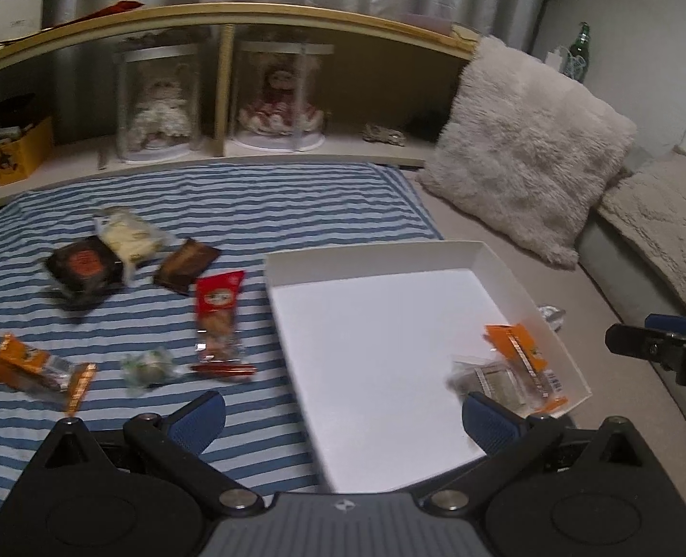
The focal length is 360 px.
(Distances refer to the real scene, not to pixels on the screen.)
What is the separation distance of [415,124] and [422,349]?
76.7 centimetres

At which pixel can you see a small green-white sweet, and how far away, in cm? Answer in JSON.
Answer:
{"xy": [148, 369], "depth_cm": 29.1}

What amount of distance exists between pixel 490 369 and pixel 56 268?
48.2cm

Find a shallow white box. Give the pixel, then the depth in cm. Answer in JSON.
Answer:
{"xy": [374, 254], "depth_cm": 44.9}

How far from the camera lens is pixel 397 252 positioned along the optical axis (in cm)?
46.2

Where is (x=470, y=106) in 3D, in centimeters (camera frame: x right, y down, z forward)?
(23.9, -33.1, 59.8)

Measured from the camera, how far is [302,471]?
271 millimetres

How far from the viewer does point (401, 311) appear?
0.433 meters

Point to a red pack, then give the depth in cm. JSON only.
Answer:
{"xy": [218, 326], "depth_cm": 34.0}

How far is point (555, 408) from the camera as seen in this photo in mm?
346

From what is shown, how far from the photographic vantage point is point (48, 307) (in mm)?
311

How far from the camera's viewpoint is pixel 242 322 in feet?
1.237

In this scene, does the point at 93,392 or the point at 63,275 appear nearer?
the point at 93,392

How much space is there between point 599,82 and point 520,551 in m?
1.280

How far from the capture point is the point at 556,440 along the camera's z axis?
0.253ft

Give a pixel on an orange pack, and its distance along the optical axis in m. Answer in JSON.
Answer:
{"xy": [40, 369], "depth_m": 0.237}

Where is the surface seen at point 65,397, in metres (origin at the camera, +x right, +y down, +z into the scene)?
(-0.253, 0.101, 0.240)

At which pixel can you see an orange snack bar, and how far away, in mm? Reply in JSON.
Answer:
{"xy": [523, 354], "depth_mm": 384}

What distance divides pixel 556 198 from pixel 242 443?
62.7 centimetres

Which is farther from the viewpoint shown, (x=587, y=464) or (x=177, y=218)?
(x=177, y=218)

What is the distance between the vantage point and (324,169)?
0.647 m

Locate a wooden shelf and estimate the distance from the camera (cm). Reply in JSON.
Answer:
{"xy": [230, 18], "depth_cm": 43.6}

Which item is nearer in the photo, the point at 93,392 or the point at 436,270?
the point at 93,392
